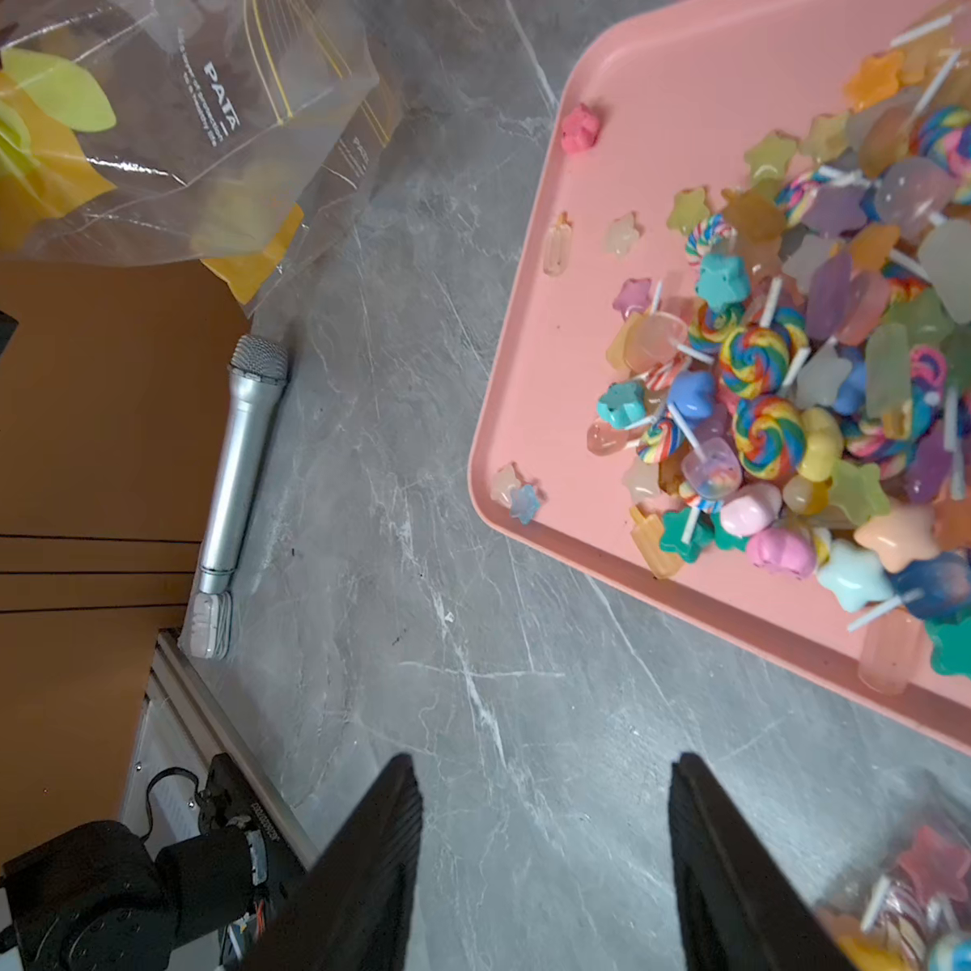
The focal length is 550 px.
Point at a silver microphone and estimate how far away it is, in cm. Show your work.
Location: (261, 355)
Edges: (201, 656), (265, 340)
Span in pixels = sqrt((265 - 201)^2 + (656 - 340)^2) = 322 px
True span: about 28.8 cm
Depth = focal length * true span / span in pixels = 550 * 28.8 / 322 = 49.2 cm
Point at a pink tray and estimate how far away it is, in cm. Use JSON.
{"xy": [698, 75], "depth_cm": 27.5}
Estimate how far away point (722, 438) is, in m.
0.218
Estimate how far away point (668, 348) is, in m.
0.248
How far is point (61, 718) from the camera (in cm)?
58.9
